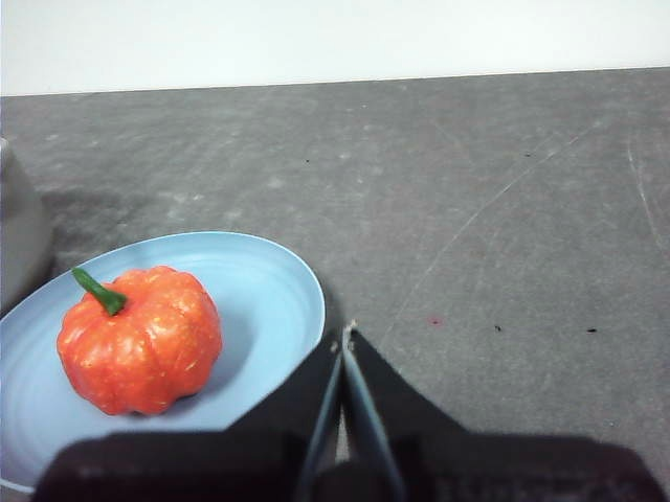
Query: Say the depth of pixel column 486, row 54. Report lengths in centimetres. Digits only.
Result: 69.6
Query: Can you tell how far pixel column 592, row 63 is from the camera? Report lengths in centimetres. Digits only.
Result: 68.5
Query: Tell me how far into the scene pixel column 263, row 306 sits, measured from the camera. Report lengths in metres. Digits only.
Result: 0.315
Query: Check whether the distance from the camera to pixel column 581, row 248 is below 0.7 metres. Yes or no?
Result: yes
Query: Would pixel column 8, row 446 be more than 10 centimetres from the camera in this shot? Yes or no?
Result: yes
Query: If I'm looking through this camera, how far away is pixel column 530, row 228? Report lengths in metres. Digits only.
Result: 0.370
